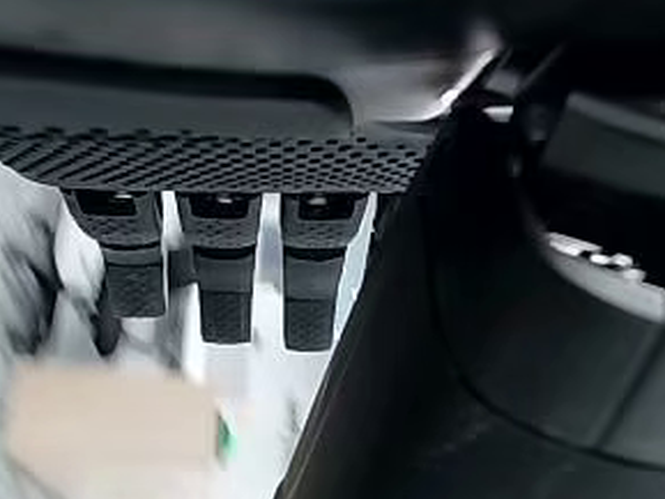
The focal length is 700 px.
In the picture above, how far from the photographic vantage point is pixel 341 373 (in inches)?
2.70

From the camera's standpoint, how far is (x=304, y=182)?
0.10 m

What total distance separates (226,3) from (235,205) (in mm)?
93

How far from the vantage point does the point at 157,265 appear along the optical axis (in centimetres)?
16.5

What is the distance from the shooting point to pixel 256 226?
6.01 inches

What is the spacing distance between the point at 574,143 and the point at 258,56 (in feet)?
0.08

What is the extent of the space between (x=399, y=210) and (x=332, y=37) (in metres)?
0.02

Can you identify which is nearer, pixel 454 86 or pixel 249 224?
pixel 454 86

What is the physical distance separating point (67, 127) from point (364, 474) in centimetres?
4.6

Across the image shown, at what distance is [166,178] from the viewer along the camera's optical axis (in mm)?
94

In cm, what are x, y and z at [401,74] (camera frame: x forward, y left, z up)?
(5.7, -0.5, 1.4)

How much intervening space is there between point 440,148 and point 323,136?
0.049 ft

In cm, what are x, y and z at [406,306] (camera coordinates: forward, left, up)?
(6.2, -0.6, -0.5)

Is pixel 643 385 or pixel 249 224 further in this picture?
pixel 249 224

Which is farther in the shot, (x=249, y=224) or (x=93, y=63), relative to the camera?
(x=249, y=224)

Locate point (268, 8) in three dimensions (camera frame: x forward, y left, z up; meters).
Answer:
(0.050, 0.005, 0.017)

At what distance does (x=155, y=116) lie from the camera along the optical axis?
6.5cm

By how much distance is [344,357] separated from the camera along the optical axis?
69 millimetres

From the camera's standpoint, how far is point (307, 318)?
0.565 feet

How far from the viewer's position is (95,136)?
77 millimetres
